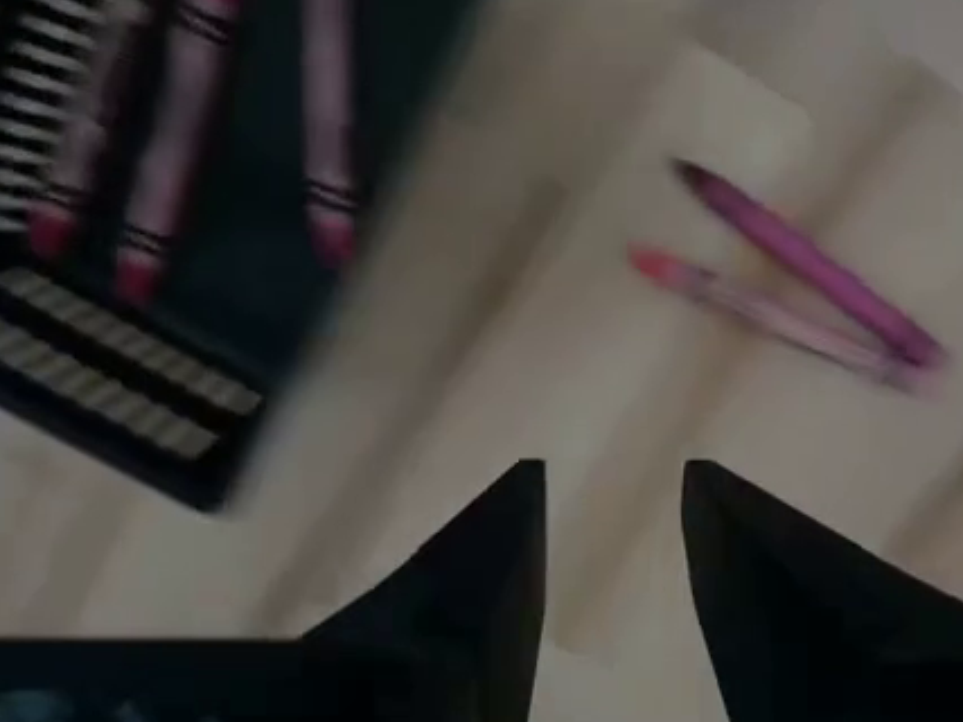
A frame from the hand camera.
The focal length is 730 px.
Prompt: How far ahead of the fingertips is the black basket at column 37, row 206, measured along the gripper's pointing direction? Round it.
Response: 11 cm

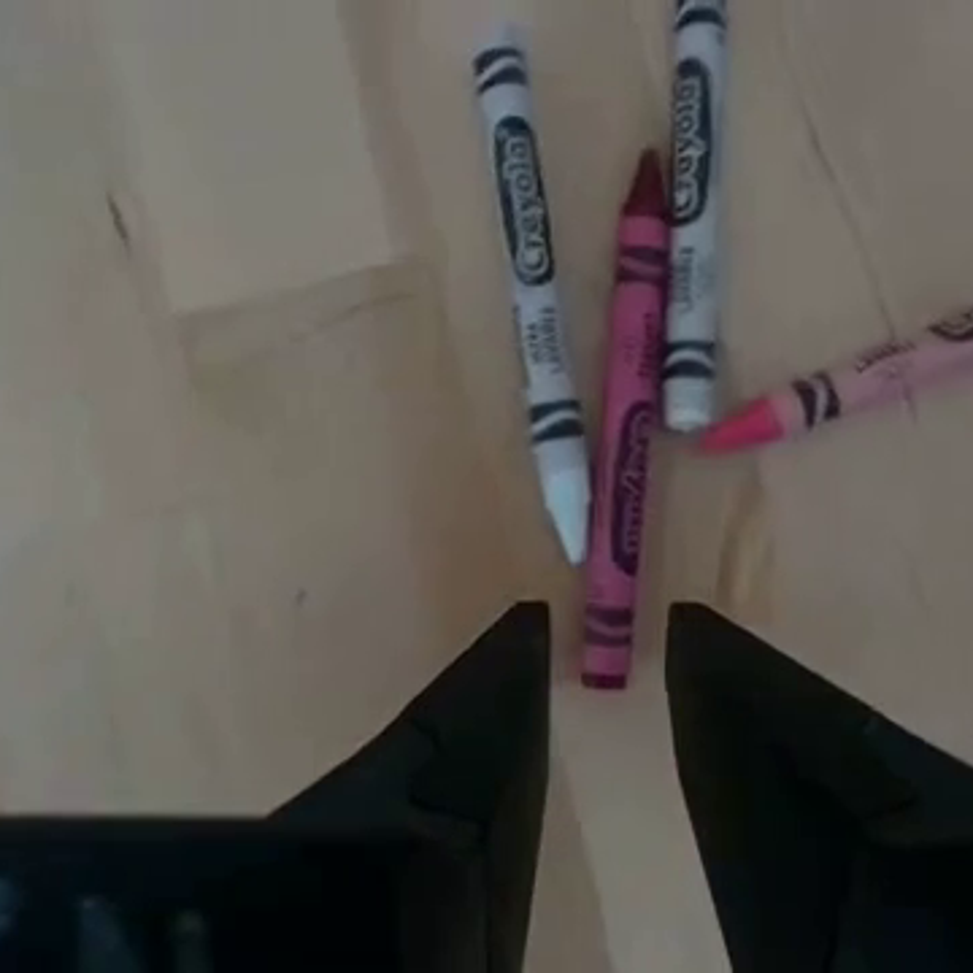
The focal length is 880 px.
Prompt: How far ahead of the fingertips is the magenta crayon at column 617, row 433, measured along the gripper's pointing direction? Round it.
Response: 5 cm

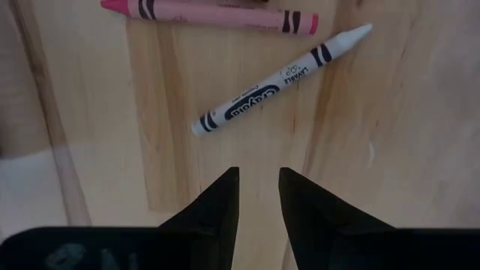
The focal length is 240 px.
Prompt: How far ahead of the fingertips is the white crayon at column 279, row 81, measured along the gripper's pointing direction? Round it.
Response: 2 cm

